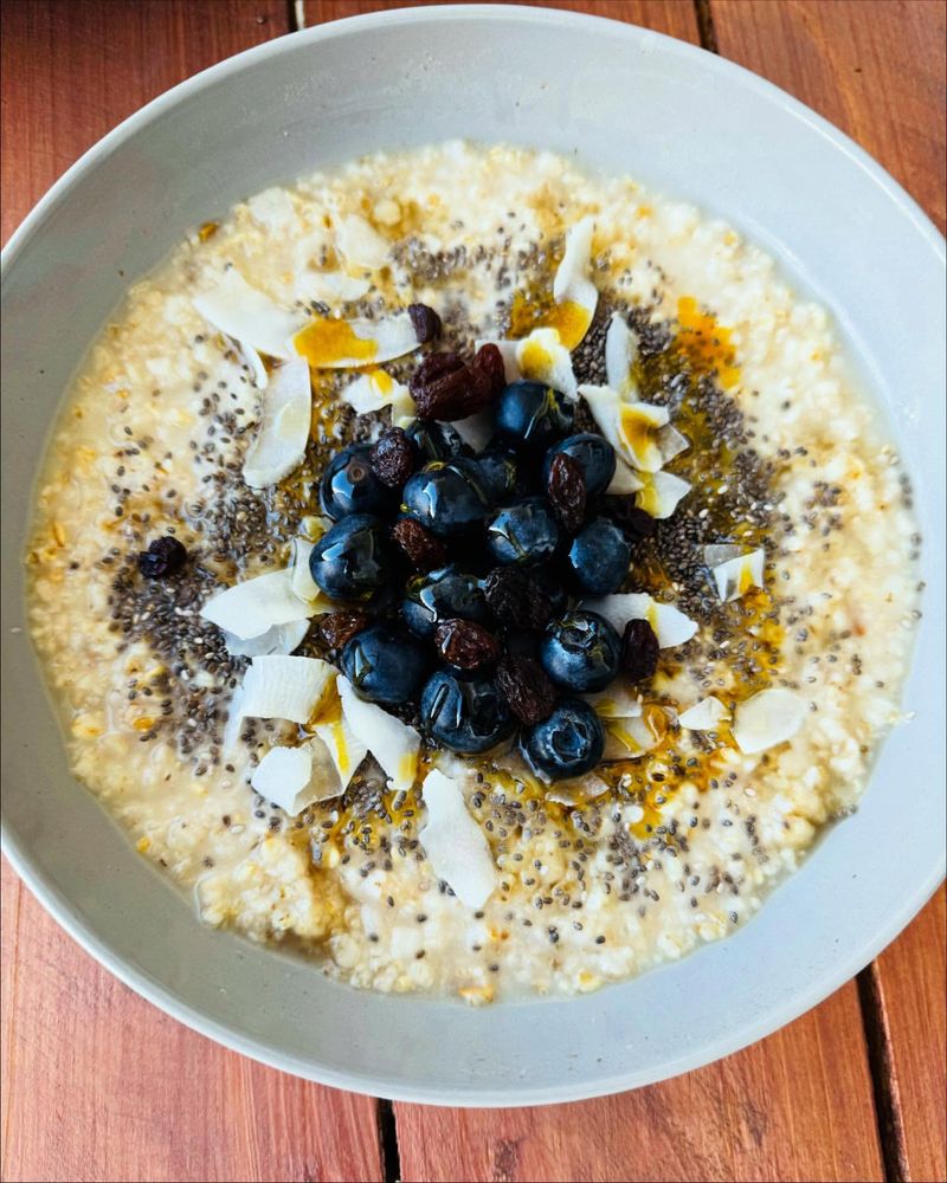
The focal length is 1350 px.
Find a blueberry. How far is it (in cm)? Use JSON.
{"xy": [464, 712], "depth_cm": 22.4}
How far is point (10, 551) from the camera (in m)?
0.24
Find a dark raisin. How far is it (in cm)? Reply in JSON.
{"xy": [450, 388], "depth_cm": 23.1}
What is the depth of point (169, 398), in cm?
24.2
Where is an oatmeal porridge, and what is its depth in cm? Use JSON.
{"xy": [474, 576], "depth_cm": 22.8}
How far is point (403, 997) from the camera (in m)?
0.23
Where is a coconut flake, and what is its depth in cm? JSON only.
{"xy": [456, 841], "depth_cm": 22.8}
